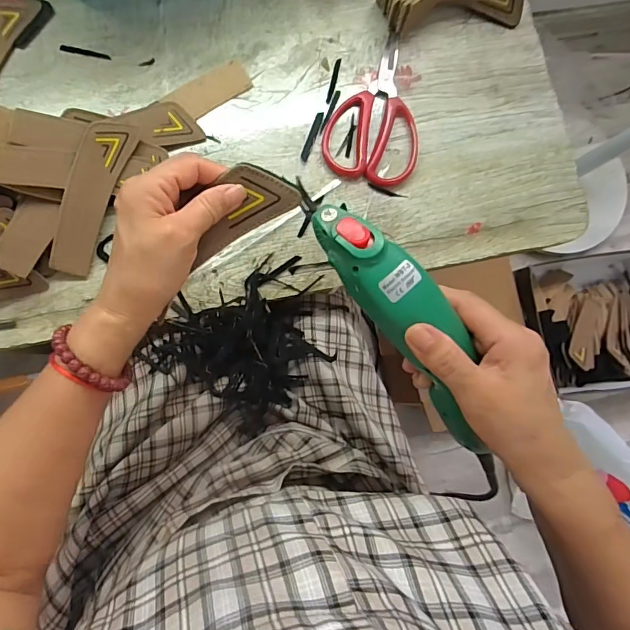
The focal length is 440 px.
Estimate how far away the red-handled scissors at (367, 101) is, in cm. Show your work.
Opposite edges: (390, 33), (390, 191)
True span across the view ≈ 16.9 cm
Apparent span = 191 - 33 = 158 px
Depth = focal length · true span / apparent span = 440 · 16.9 / 158 = 47.1 cm
